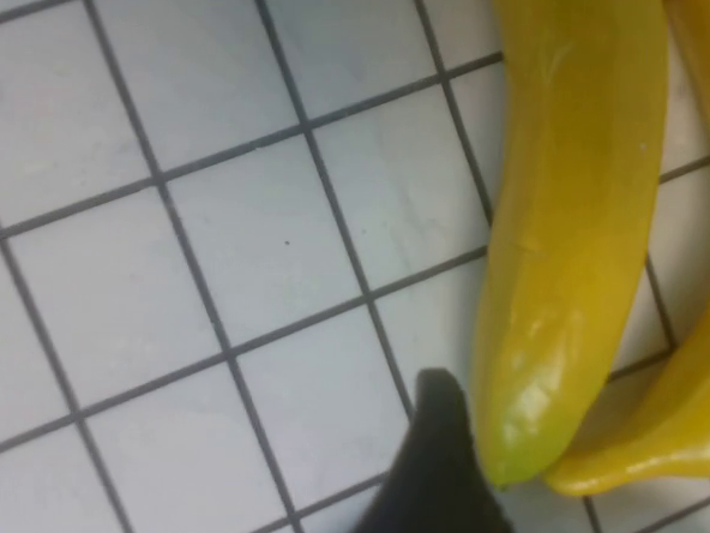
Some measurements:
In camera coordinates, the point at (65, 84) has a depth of 17.9 centimeters.
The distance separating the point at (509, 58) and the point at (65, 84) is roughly 10.6 centimeters.
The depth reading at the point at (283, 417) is 19.2 centimeters.
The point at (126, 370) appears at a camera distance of 18.4 centimeters.
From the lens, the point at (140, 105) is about 18.2 centimeters away.
